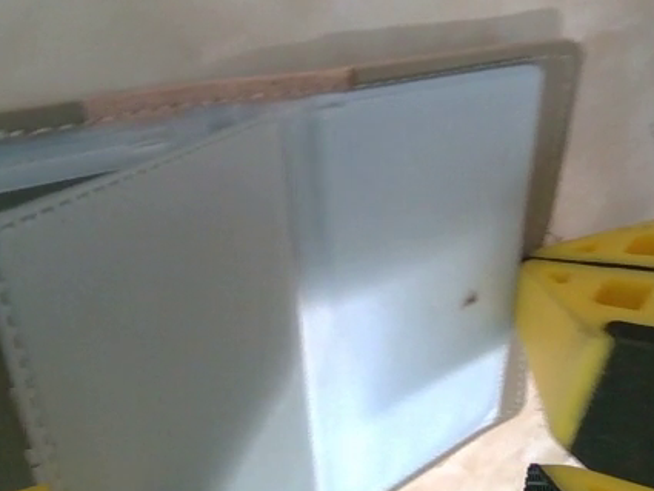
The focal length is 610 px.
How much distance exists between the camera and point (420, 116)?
114mm

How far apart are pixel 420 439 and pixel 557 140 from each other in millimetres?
80

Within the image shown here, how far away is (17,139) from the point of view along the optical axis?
87 millimetres

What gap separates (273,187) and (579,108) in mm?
90

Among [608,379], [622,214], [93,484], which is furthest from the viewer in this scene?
[622,214]

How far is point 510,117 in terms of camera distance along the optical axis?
0.128 metres

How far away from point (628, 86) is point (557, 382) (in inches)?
3.21

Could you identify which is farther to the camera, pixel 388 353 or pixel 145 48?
pixel 388 353

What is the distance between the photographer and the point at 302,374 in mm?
113

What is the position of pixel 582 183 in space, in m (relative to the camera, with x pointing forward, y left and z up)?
(0.158, -0.068, 0.016)

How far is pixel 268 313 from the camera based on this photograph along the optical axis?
0.097m

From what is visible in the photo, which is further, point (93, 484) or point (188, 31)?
point (188, 31)

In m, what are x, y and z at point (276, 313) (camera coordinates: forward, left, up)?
(0.100, 0.008, -0.011)

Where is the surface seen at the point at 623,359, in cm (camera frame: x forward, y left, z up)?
(10.9, -5.5, -2.1)

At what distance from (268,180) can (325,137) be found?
0.63 inches

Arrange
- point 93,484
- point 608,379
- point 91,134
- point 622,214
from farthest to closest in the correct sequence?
1. point 622,214
2. point 608,379
3. point 91,134
4. point 93,484

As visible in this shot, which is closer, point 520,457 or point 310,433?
point 310,433

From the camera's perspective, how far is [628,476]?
11.9 cm

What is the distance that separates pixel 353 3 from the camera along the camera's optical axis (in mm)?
107

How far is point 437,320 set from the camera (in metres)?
0.134

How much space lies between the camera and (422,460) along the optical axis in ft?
0.495

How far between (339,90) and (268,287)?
3.9cm
